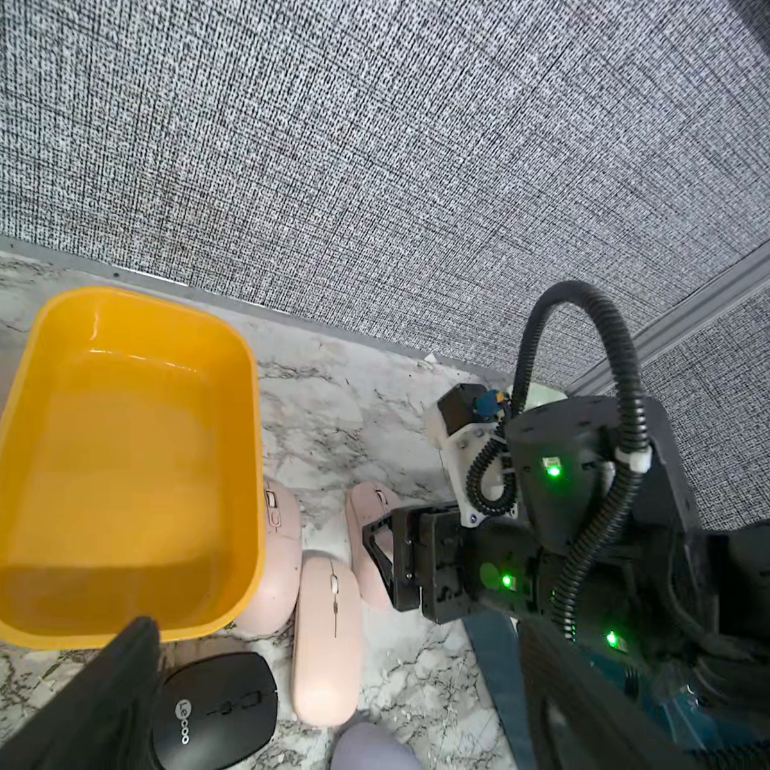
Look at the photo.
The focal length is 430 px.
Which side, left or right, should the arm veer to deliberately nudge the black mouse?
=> left
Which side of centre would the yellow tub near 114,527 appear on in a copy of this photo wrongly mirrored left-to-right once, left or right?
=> right
